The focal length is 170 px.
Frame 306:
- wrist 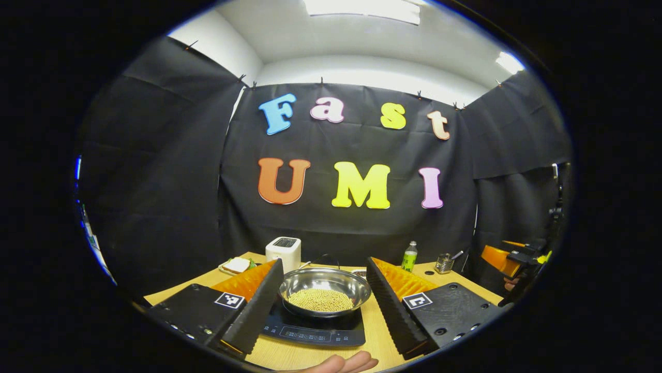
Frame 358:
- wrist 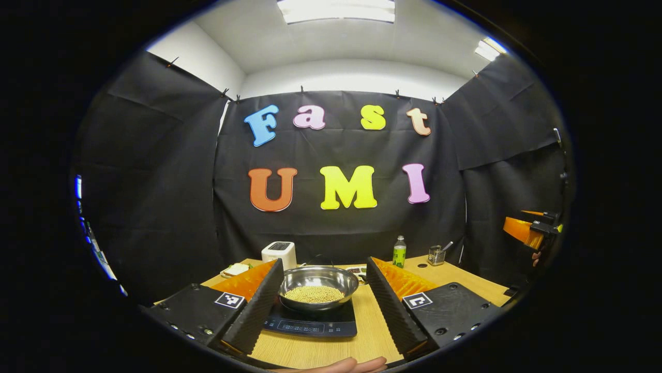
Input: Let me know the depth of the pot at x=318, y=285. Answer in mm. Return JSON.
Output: {"result_mm": 522}
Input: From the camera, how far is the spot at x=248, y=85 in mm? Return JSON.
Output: {"result_mm": 1383}
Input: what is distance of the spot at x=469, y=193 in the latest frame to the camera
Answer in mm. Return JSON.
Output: {"result_mm": 853}
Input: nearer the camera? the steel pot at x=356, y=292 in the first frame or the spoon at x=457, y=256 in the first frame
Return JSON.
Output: {"result": "steel pot"}
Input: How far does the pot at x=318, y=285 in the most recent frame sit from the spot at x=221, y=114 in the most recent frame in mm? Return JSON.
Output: {"result_mm": 1533}
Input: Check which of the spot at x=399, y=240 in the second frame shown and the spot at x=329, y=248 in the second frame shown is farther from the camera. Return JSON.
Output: {"result": "spot at x=329, y=248 in the second frame shown"}
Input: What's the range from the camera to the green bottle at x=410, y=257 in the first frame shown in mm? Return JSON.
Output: {"result_mm": 619}
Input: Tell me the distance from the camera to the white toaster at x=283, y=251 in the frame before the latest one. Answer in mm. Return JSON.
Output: {"result_mm": 588}
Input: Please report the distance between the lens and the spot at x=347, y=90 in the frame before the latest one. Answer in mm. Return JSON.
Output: {"result_mm": 1030}
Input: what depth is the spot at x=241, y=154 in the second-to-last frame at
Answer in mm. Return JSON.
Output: {"result_mm": 960}
